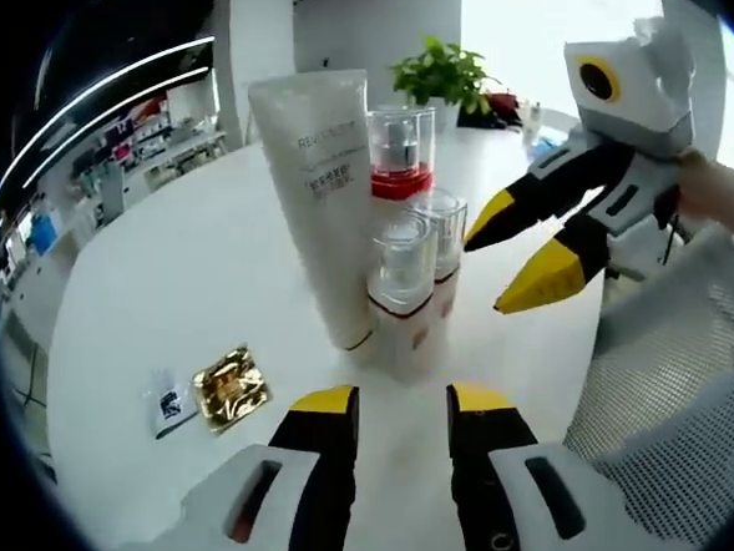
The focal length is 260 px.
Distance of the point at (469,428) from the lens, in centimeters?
7.0 centimeters
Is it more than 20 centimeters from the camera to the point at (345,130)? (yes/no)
no
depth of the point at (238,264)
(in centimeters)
30.4 centimeters
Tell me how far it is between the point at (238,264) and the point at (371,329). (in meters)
0.219 meters
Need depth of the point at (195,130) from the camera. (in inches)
121.9 inches
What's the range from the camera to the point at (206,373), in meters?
0.193 meters
